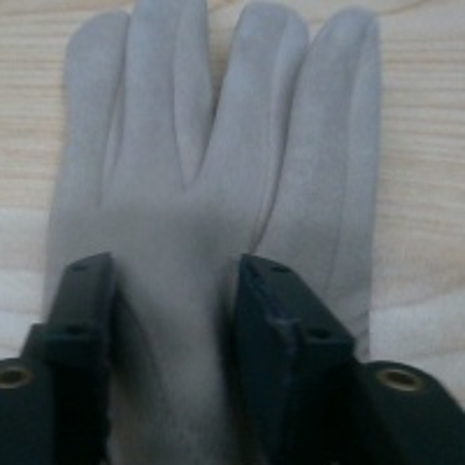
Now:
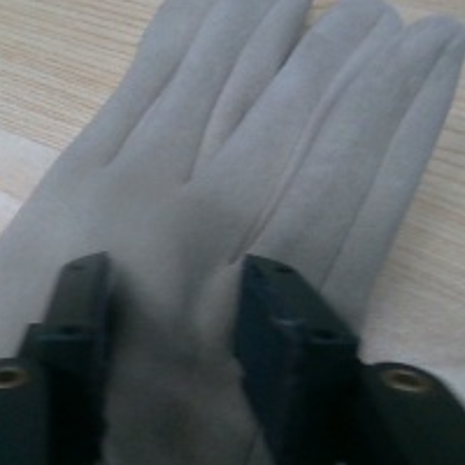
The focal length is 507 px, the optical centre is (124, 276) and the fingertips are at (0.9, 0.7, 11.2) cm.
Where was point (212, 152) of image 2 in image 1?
[196, 157]
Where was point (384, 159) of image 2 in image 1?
[349, 133]
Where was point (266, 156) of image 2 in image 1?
[250, 150]
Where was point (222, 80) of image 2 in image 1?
[170, 94]
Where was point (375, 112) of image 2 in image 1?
[332, 93]
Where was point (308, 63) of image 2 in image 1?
[250, 64]
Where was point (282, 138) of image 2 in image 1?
[256, 131]
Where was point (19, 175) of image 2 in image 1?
out of view
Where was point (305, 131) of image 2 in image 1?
[271, 123]
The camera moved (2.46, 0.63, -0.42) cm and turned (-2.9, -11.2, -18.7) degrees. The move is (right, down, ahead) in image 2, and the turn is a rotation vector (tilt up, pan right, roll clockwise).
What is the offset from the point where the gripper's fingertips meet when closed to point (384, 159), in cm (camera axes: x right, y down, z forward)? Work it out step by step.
Same point in image 1: (349, 133)
Lens distortion: small
Corrected for the turn = (349, 133) rotated by (2.9, 11.2, 18.7) degrees = (529, 194)
Shift in x = 529 - 384 = 145 px
Pixels from centre = 529 - 124 = 405 px
Depth = (focal length · move right - pixels from centre · move ahead) / shift = (507 · 2.46 - 405 · (-0.42)) / 145 = (1247.22 - (-170.1)) / 145 = 1417.32 / 145 = 9.8 cm
Right of the camera = (x - centre x) · depth / focal length = (384 - 124) · 9.8 / 507 = 5.0 cm
Down from the camera = (y - centre y) · depth / focal length = (159 - 276) · 9.8 / 507 = -2.3 cm
From the fingertips = (right, down, depth) - fingertips = (5.0, -2.3, 9.8) - (0.9, 0.7, 11.2) = (4.1, -3.0, -1.4) cm
Is that point where the fingertips would close? no
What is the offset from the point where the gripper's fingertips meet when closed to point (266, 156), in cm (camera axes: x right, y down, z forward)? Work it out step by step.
Same point in image 1: (250, 150)
Lens distortion: small
Corrected for the turn = (250, 150) rotated by (2.9, 11.2, 18.7) degrees = (405, 180)
Shift in x = 405 - 266 = 139 px
Pixels from centre = 405 - 124 = 281 px
Depth = (focal length · move right - pixels from centre · move ahead) / shift = (507 · 2.46 - 281 · (-0.42)) / 139 = (1247.22 - (-118.02)) / 139 = 1365.24 / 139 = 9.8 cm
Right of the camera = (x - centre x) · depth / focal length = (266 - 124) · 9.8 / 507 = 2.7 cm
Down from the camera = (y - centre y) · depth / focal length = (156 - 276) · 9.8 / 507 = -2.3 cm
From the fingertips = (right, down, depth) - fingertips = (2.7, -2.3, 9.8) - (0.9, 0.7, 11.2) = (1.8, -3.0, -1.4) cm
Is that point where the fingertips would close? no
